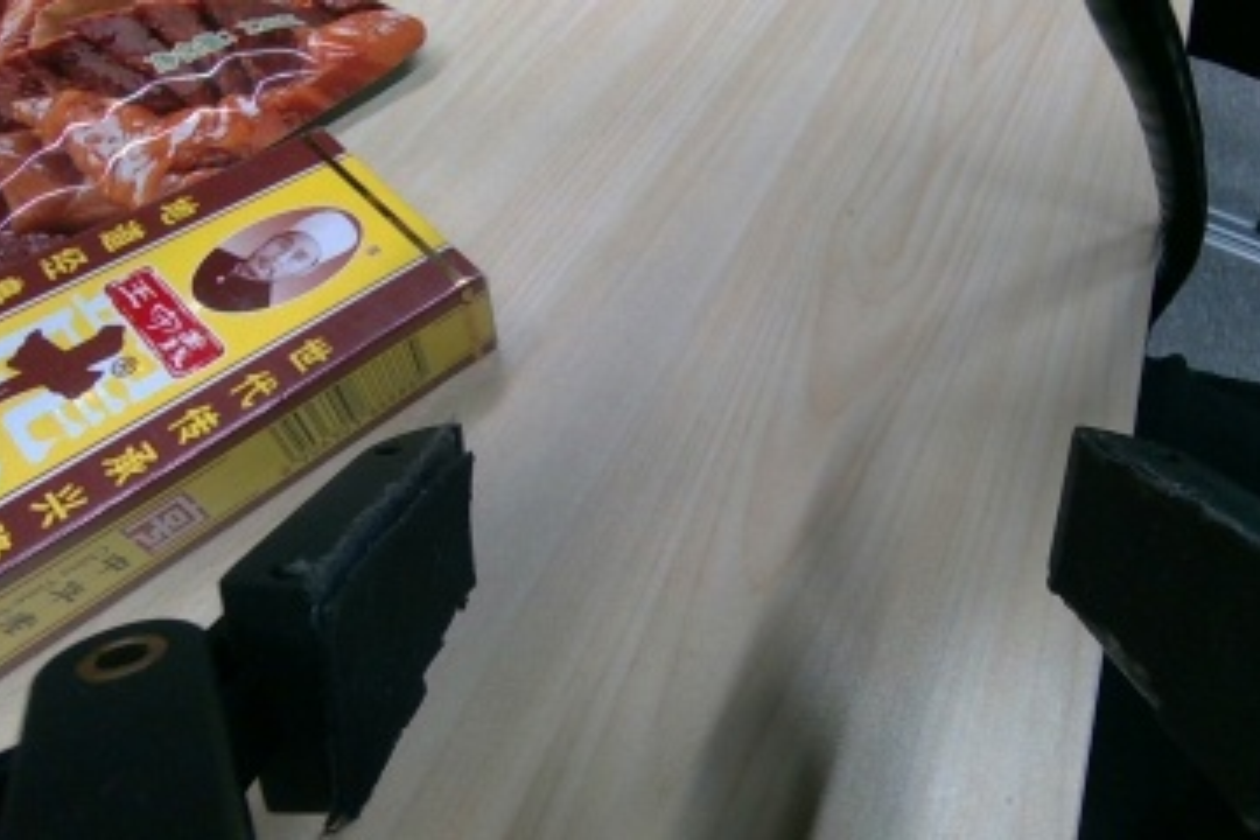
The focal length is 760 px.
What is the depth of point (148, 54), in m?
0.191
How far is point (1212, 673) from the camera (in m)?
0.068
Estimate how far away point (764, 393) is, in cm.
17.2
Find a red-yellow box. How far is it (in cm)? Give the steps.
Position in the image: (183, 351)
Endpoints: (60, 247), (236, 513)
Size in pixels = sqrt((236 - 60)**2 + (513 - 247)**2) = 319 px
Physical size ~ 6.1 cm
Depth = focal length * physical size / size in pixels = 760 * 6.1 / 319 = 14.5 cm
